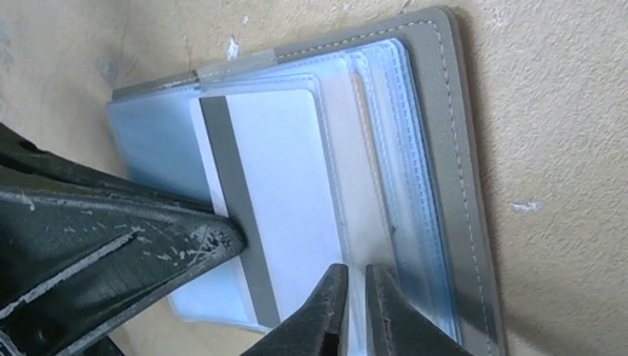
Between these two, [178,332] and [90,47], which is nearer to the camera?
[90,47]

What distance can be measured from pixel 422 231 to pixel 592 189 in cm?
4.3

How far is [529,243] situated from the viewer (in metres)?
0.125

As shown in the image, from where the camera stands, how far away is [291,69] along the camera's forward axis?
149 millimetres

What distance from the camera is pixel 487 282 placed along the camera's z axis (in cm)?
13.0

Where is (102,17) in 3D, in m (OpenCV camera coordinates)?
(-0.086, -0.065, 0.228)

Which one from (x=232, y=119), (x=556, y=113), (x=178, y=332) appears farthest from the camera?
(x=178, y=332)

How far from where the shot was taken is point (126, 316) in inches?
7.15

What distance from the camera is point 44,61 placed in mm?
278

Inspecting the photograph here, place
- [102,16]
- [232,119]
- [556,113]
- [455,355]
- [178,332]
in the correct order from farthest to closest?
[178,332], [102,16], [232,119], [556,113], [455,355]

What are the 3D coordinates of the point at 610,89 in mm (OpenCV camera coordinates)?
(61, -18, 104)

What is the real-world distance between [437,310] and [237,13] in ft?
0.362

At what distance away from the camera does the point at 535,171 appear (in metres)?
0.120

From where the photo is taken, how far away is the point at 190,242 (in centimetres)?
17.8

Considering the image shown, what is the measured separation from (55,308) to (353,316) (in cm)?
13.0

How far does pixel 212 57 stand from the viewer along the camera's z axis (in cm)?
18.8

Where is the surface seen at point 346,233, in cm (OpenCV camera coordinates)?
(1.0, 1.6, 15.4)

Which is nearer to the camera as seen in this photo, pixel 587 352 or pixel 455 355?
pixel 455 355

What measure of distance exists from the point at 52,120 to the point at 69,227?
0.453ft

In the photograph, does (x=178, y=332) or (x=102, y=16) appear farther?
(x=178, y=332)

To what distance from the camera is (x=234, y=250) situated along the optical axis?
0.181m

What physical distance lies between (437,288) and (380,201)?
0.028m

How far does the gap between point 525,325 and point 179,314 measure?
0.154 metres
